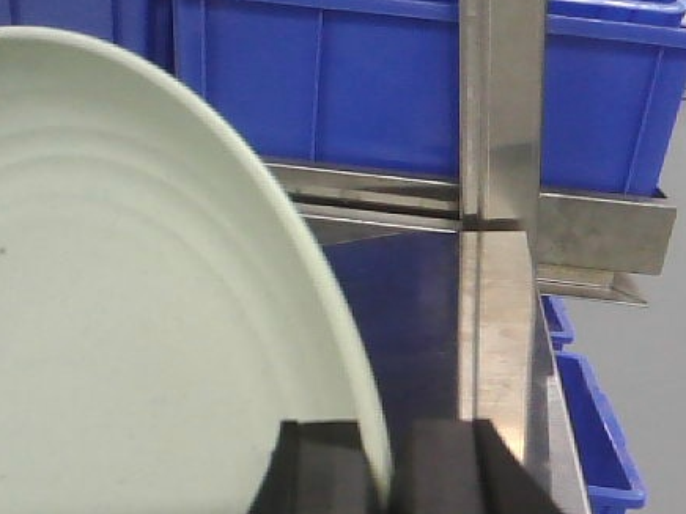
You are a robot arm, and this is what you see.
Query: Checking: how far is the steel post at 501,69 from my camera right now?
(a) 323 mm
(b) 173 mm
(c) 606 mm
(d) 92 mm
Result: (c) 606 mm
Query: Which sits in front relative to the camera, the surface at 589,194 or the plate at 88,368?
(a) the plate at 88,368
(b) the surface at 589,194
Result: (a) the plate at 88,368
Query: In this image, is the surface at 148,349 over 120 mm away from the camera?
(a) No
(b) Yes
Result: (b) Yes
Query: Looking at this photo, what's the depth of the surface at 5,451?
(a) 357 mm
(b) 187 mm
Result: (b) 187 mm
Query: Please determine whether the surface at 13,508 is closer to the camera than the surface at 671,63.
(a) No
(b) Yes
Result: (b) Yes
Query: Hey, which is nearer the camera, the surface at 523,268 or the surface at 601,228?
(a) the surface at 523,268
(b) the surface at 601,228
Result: (a) the surface at 523,268
